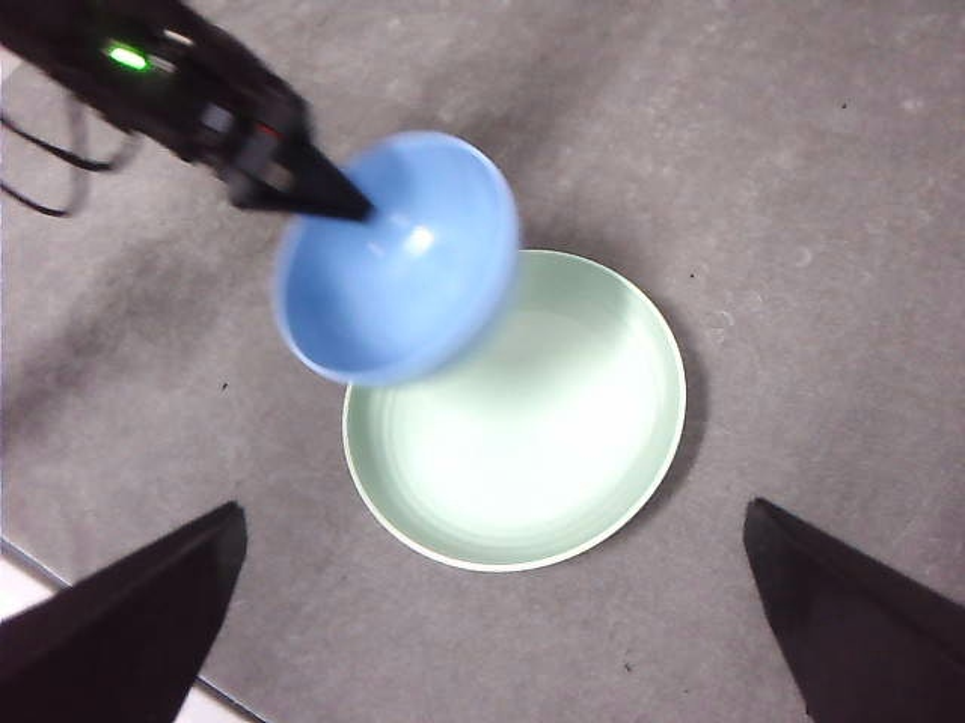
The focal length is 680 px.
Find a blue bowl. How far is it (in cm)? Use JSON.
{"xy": [383, 297], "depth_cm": 39.4}
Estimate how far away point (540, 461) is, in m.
0.389
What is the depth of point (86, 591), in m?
0.089
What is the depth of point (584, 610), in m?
0.350
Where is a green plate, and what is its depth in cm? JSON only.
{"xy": [510, 460], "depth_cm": 39.3}
